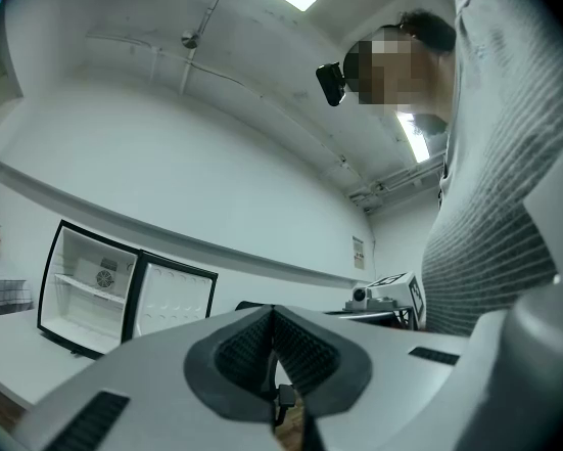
Distance from camera: which is greater, the spot at (221, 128) or the spot at (350, 133)? Return JSON. -> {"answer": "spot at (350, 133)"}
Depth estimate for the spot at (293, 218), please. Answer in metres. Round it. Return JSON. -> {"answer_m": 1.8}
Between the spot at (221, 128) and the spot at (293, 218), how far is it? Answer in metres. Round it. Return JSON. -> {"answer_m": 1.3}
Let me check the distance from the spot at (350, 133) to the spot at (264, 269). Answer in metres. Round it. Return JSON. -> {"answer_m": 2.2}
distance from camera to the spot at (205, 106)? Answer in metres. Round it. Return JSON. -> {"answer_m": 1.4}
the spot at (264, 269) or the spot at (338, 261) nearer to camera
Return JSON. -> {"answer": "spot at (264, 269)"}
How far does the camera sit from the spot at (203, 134)? Answer in metres. Round it. Return JSON. -> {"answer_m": 1.3}
Give me the direct distance from the spot at (203, 134) to the spot at (338, 261). Answer in metres. Round it. Return JSON. -> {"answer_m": 2.3}
